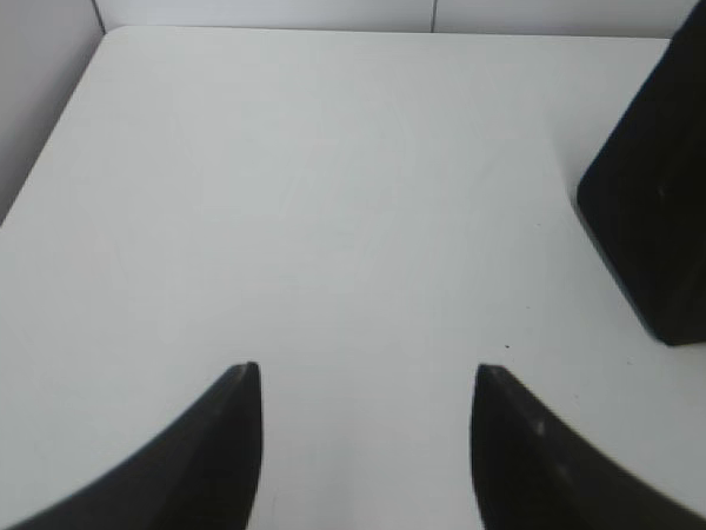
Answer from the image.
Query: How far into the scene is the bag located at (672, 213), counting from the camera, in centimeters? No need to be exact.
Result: About 38 centimetres
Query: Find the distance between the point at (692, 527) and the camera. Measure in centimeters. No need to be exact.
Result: About 7 centimetres
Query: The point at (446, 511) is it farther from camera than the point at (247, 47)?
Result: No
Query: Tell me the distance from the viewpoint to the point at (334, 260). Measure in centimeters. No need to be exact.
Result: About 45 centimetres
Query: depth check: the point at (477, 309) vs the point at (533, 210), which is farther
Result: The point at (533, 210)
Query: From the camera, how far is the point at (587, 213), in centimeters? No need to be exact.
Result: About 47 centimetres
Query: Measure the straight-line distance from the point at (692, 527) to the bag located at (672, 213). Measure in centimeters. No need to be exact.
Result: About 36 centimetres
